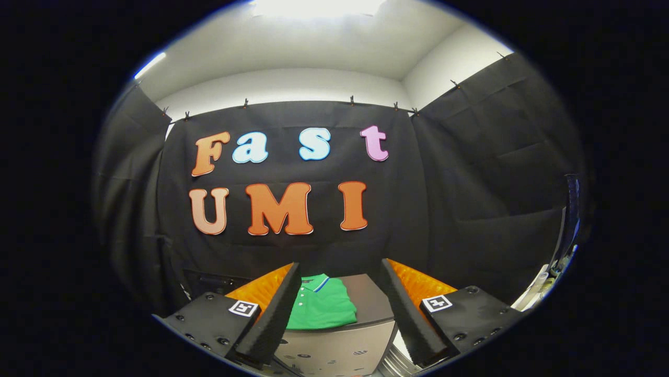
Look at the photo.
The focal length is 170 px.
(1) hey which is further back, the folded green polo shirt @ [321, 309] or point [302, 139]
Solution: Point [302, 139] is deeper.
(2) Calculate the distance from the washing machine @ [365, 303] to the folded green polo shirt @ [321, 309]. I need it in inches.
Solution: That's roughly 5.4 in.
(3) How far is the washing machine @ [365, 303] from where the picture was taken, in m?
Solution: Looks like 0.396 m.
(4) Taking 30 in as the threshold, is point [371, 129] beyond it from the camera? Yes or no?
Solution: Yes
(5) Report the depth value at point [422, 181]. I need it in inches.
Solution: Depth: 46.5 in.
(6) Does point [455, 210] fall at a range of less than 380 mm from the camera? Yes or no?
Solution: No
